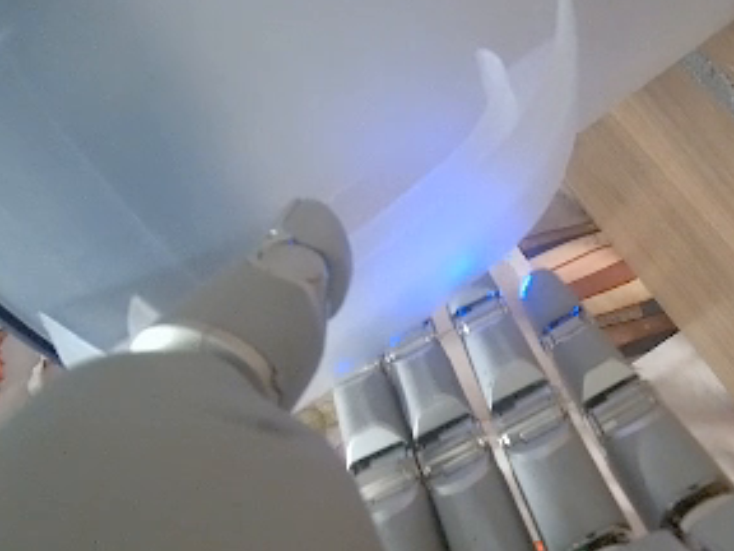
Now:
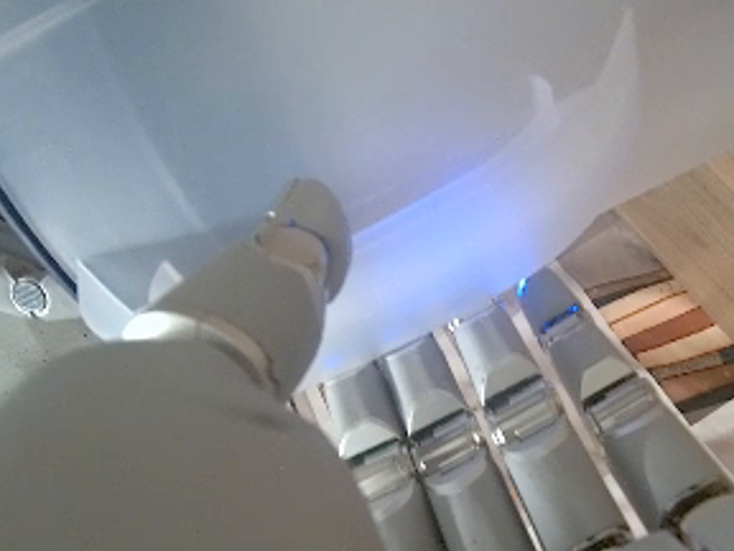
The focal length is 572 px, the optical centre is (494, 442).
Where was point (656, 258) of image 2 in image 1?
[584, 210]
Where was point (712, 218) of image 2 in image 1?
[630, 177]
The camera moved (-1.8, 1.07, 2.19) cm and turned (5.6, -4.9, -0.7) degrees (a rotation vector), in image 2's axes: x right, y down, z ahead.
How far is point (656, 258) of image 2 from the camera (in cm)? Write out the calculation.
Match in image 1: (584, 210)
Lens distortion: small, but non-square pixels can throw off triangulation
Depth ≈ 58.9 cm
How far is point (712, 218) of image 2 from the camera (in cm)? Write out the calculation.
Match in image 1: (630, 177)
Lens distortion: small, but non-square pixels can throw off triangulation
Depth ≈ 43.8 cm
